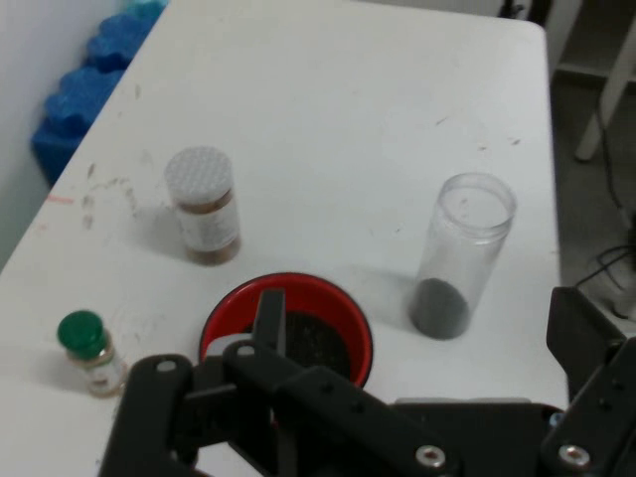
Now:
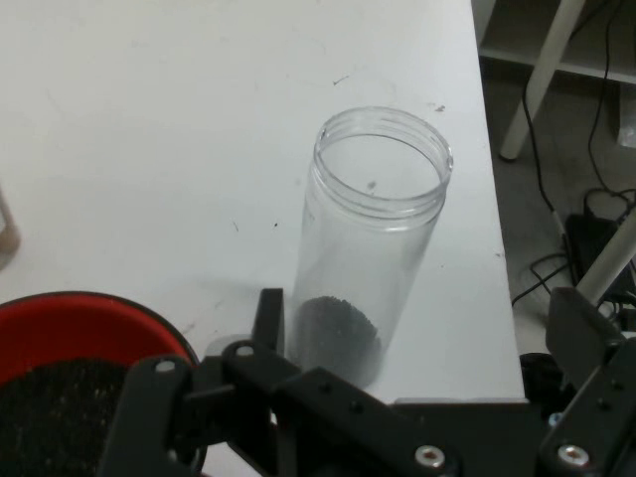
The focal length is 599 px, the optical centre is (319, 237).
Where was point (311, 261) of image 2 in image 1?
[433, 258]
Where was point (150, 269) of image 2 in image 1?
[319, 258]
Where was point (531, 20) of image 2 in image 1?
[606, 35]
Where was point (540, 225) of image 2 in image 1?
[609, 220]
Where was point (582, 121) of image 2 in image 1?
out of view
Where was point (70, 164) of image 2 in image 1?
[261, 188]
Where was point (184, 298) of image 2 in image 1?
[342, 277]
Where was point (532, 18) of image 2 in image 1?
[607, 33]
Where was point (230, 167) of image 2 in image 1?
[364, 189]
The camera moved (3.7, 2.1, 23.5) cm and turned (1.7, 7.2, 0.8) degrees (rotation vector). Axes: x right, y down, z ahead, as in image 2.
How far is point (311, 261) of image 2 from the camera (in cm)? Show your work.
In image 1: (433, 258)
Lens distortion: small
Without the rotation = (433, 258) rotated by (-1.7, -7.2, -0.8) degrees = (357, 274)
Disparity in x = 357 - 311 = 46 px
Pixels from centre = 357 - 319 = 38 px
Depth = (focal length * move right - pixels from centre * move ahead) / disparity = (599 * 3.7 - 38 * 23.5) / 46 = (2216.3 - 893) / 46 = 1323.3 / 46 = 28.8 cm
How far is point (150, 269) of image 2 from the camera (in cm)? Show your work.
In image 1: (319, 258)
Lens distortion: small
Without the rotation = (319, 258) rotated by (-1.7, -7.2, -0.8) degrees = (244, 277)
Disparity in x = 244 - 150 = 94 px
Pixels from centre = 244 - 319 = -75 px
Depth = (focal length * move right - pixels from centre * move ahead) / disparity = (599 * 3.7 - (-75) * 23.5) / 94 = (2216.3 - (-1762.5)) / 94 = 3978.8 / 94 = 42.3 cm
